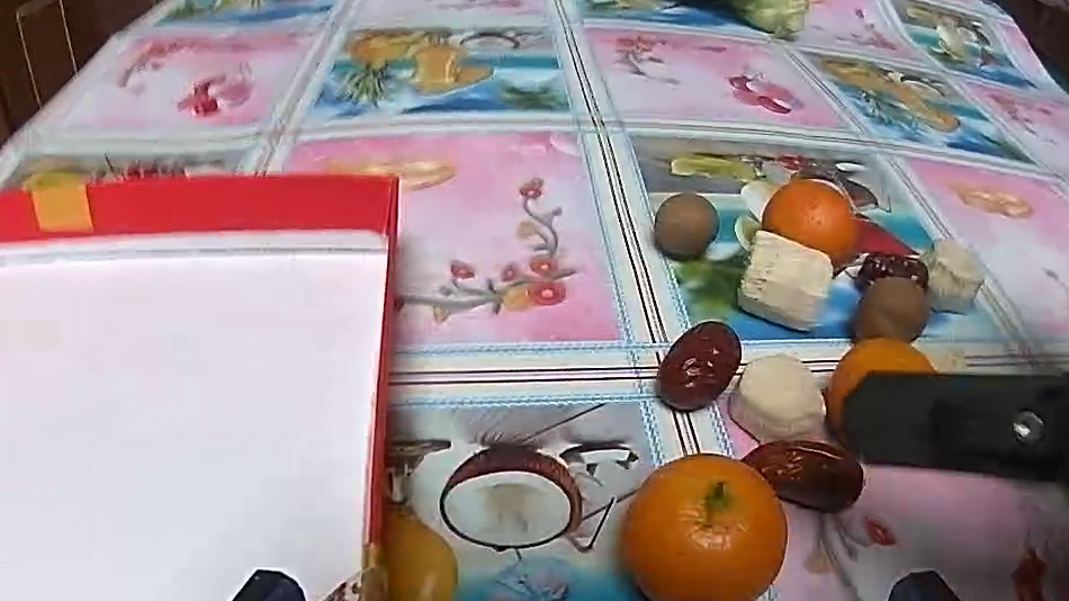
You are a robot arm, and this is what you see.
the orange near x=707, y=525 breadth ... 34 mm
the red-rimmed white tray near x=19, y=432 / the orange near x=707, y=525 distance ... 182 mm
camera-to-red-rimmed white tray near x=19, y=432 distance ... 142 mm
